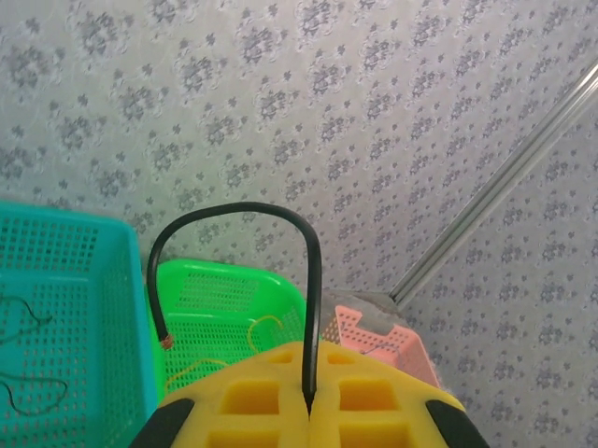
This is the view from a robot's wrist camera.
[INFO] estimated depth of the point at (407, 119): 25.9 in
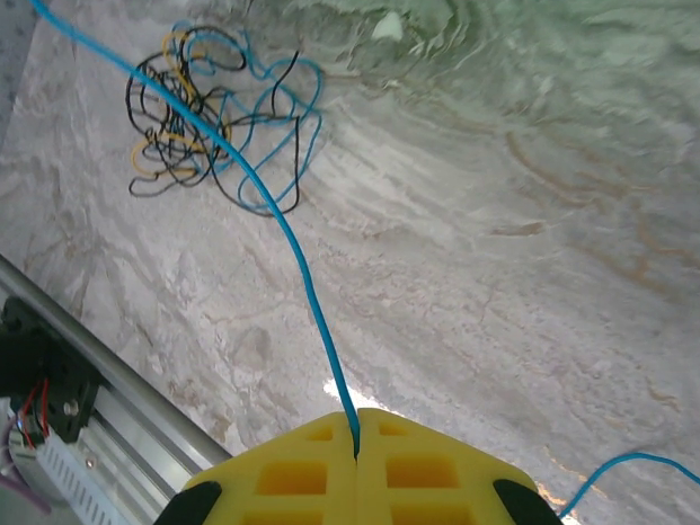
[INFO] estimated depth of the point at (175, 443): 12.6 in
